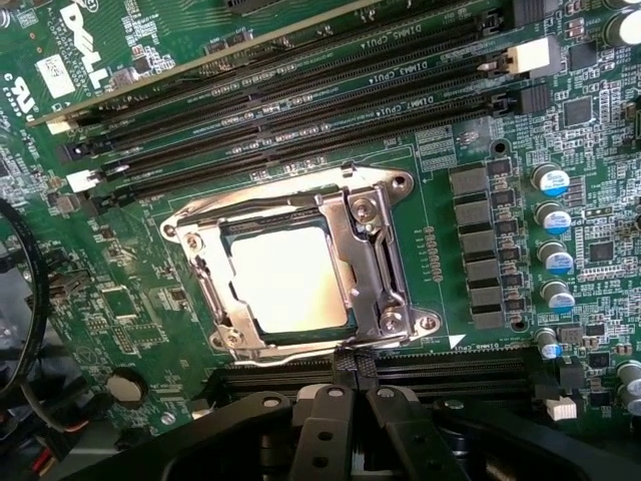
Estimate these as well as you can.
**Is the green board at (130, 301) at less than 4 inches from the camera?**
No.

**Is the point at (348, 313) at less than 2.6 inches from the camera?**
No.

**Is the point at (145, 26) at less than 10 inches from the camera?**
Yes.

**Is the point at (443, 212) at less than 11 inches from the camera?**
Yes.

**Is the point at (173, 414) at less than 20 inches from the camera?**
Yes.

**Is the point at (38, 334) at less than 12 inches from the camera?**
Yes.

